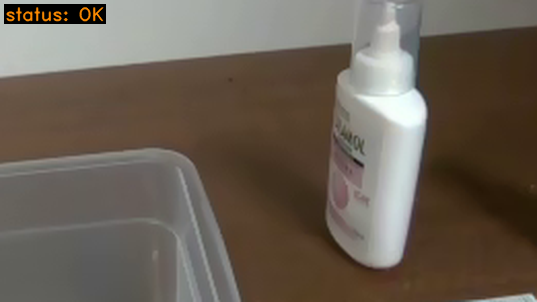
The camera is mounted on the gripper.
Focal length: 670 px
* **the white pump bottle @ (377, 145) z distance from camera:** 13 in.
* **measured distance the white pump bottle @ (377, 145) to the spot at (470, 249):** 4 in.
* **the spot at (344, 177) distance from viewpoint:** 14 in.
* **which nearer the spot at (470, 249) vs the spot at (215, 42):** The spot at (470, 249).
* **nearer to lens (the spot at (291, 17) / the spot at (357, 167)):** The spot at (357, 167).
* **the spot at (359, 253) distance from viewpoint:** 15 in.
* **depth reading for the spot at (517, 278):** 15 in.
